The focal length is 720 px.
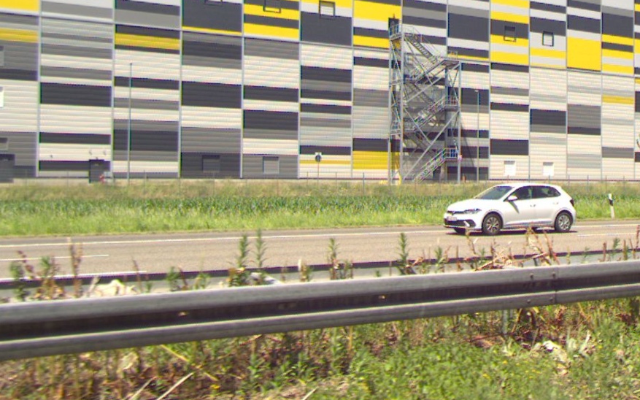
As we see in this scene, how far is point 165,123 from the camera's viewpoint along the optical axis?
76323 mm

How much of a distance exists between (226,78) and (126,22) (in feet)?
36.1

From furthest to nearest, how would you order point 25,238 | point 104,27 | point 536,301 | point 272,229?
point 104,27 → point 272,229 → point 25,238 → point 536,301

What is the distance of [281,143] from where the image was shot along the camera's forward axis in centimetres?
8082

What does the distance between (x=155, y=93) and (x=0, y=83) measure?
1353 cm

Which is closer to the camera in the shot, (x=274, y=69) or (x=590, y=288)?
(x=590, y=288)

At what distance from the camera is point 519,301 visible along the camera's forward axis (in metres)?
5.34

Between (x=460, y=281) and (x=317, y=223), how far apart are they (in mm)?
18540

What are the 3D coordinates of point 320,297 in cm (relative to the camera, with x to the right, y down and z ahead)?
(2, 62, 484)

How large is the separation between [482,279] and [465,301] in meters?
0.21

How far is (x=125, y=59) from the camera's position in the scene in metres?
74.7

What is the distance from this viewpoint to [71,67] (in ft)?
240

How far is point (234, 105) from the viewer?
78750mm

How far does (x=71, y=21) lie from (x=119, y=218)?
5394 cm

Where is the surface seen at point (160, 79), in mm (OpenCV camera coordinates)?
(-15859, -11894, 76004)

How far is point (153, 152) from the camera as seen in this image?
250 ft

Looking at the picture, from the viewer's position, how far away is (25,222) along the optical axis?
76.9ft

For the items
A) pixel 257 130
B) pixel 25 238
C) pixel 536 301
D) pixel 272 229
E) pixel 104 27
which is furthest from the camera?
pixel 257 130

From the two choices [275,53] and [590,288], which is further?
[275,53]

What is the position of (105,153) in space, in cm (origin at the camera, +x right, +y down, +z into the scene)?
(-2068, -449, 7456)

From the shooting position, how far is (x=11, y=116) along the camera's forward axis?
235ft

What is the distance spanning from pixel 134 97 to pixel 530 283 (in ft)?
240

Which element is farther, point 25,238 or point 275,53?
point 275,53
